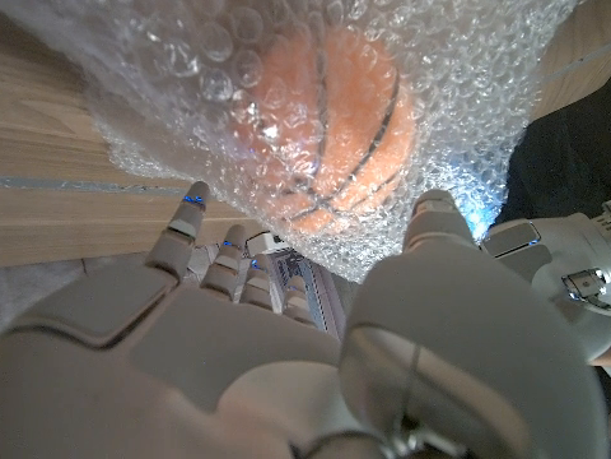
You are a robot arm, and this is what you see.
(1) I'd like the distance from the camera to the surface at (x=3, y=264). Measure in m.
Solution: 0.343
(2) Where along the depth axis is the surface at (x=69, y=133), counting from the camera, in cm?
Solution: 18.1
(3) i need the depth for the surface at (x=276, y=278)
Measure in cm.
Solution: 84.0
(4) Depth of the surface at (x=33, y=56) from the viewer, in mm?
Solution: 128
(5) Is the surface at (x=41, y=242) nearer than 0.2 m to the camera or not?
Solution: No.
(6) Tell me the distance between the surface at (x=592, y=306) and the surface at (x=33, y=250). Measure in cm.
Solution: 60.2
